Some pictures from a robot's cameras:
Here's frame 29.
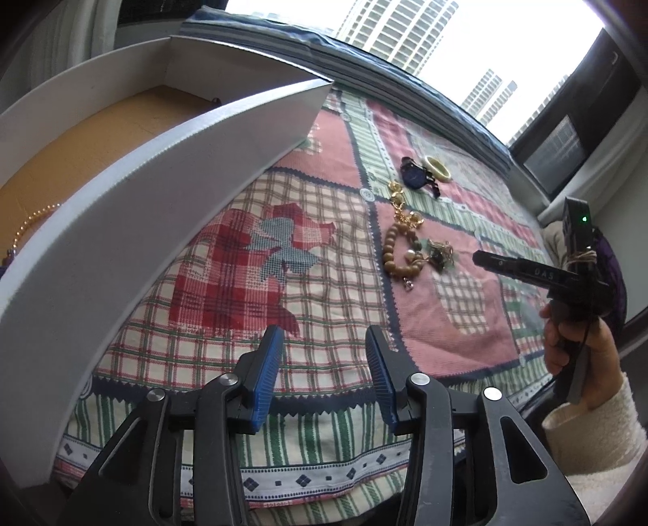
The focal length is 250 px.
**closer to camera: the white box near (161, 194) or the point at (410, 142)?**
the white box near (161, 194)

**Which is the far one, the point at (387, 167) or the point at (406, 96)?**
the point at (406, 96)

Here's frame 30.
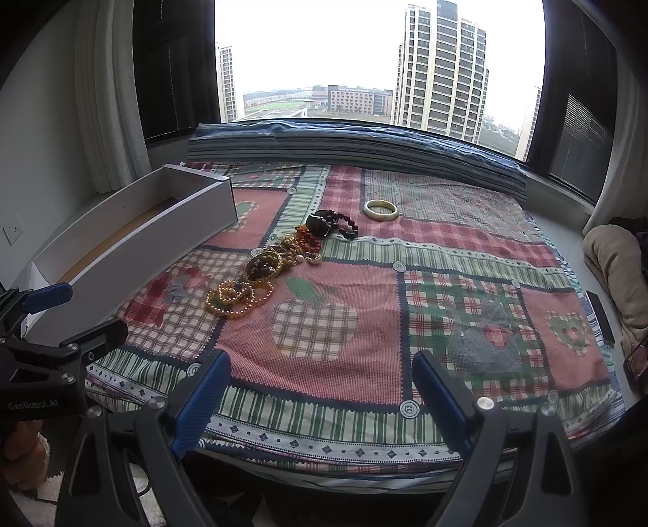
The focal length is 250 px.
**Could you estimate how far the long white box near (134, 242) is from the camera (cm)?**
31.5 cm

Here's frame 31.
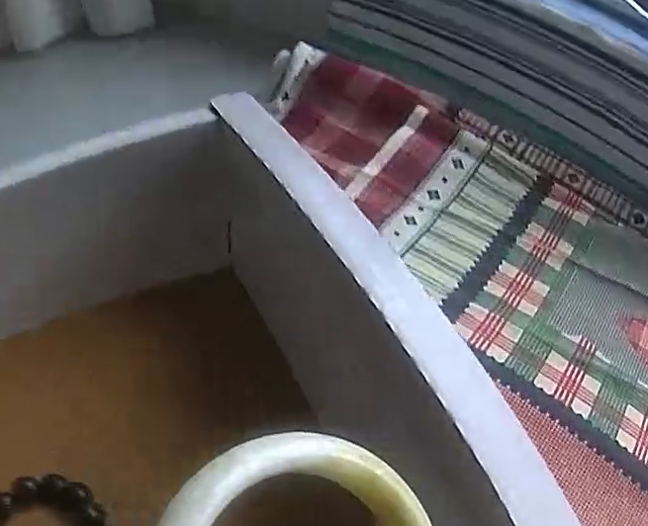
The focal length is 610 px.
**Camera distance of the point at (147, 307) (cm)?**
31.3 cm

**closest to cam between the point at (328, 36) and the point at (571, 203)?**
the point at (571, 203)

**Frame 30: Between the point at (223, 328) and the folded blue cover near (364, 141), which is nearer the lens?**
the point at (223, 328)

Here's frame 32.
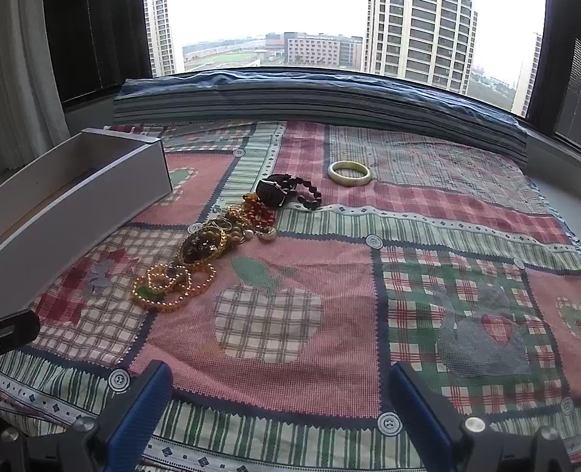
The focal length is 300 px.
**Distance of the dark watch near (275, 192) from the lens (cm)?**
43.2 cm

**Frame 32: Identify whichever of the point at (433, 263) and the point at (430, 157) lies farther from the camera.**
the point at (430, 157)

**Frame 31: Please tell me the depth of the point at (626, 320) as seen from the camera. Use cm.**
33.5 cm

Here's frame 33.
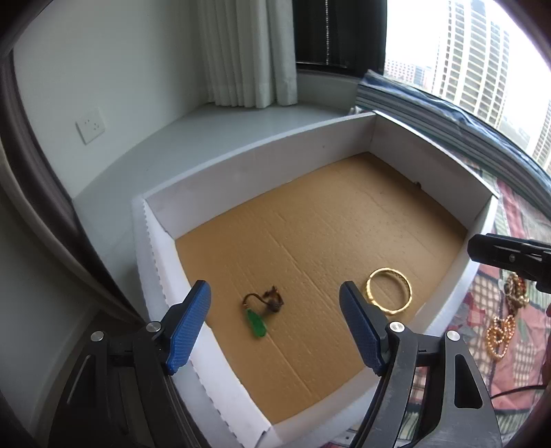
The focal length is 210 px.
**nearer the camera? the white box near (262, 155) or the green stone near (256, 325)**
the green stone

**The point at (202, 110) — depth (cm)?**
72.3 cm

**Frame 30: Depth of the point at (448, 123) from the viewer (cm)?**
68.2 cm

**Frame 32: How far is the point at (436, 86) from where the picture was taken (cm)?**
74.9 cm

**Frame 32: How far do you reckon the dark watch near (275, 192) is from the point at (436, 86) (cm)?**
69.9 cm

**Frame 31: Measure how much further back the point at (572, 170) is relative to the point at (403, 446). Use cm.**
21.3 cm

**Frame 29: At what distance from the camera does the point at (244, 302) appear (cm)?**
17.5 cm

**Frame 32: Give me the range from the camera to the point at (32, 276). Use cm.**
28.5 cm

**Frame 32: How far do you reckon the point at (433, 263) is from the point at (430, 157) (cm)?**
35.5 cm

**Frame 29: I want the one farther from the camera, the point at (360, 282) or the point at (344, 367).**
the point at (360, 282)

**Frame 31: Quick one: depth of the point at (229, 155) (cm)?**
27.6 cm

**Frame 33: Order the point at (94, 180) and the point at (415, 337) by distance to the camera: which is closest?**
the point at (415, 337)

